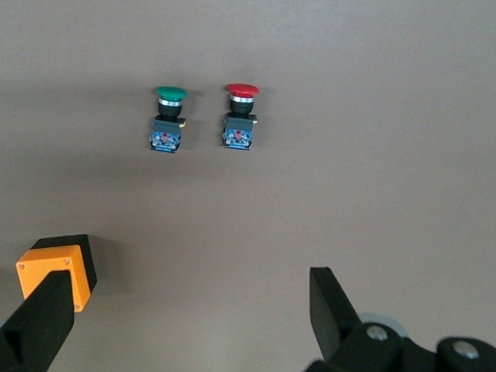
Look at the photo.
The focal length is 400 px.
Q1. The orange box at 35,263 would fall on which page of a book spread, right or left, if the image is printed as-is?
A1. Left

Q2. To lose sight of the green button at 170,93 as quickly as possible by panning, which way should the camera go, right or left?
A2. Right

